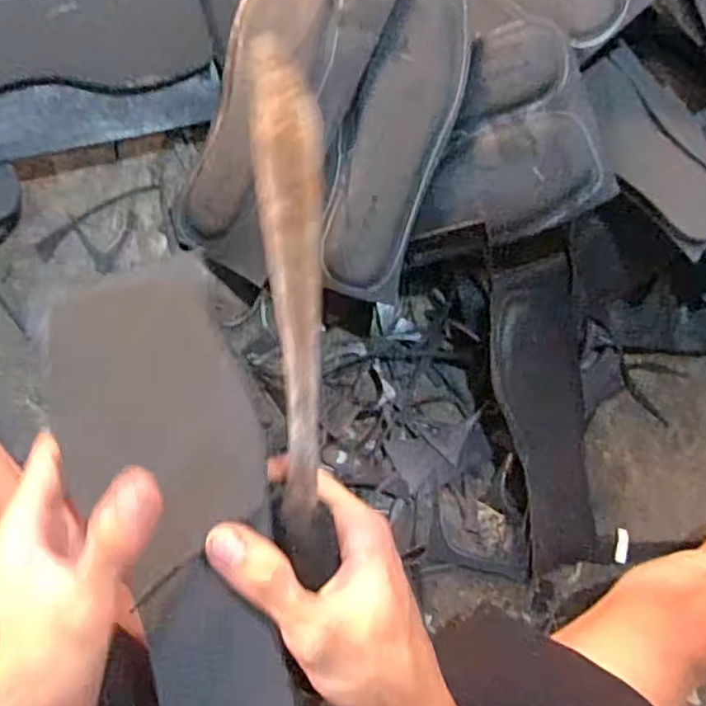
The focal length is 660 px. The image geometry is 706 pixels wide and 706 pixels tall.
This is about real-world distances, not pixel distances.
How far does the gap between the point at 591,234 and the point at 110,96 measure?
463mm

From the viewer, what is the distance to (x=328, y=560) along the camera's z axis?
0.998 feet

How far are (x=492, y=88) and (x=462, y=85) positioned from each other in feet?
0.094

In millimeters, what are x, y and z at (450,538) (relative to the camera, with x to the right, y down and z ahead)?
(94, 185, 633)

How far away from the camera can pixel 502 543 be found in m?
0.638

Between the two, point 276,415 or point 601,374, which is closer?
point 276,415

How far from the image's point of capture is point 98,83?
0.603 m

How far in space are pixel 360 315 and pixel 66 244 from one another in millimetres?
289

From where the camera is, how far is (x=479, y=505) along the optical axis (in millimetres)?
651

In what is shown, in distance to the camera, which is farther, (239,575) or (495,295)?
(495,295)

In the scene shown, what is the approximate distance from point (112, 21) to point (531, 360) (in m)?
0.490

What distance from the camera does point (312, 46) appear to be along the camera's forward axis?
0.600 metres

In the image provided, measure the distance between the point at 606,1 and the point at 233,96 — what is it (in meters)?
0.329

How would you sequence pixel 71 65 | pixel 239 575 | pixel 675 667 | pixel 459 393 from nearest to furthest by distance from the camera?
pixel 239 575 → pixel 675 667 → pixel 71 65 → pixel 459 393

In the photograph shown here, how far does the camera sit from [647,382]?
2.407 feet

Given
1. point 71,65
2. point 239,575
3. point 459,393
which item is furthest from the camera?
point 459,393

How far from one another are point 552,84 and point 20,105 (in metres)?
0.457

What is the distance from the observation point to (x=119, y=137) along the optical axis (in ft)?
2.044

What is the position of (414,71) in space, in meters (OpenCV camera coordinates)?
(0.050, -0.235, 0.597)

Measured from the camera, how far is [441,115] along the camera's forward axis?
59.8cm

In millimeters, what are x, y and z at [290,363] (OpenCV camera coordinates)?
(-28, 7, 288)

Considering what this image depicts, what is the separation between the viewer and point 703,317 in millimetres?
737

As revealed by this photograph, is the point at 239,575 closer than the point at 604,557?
Yes
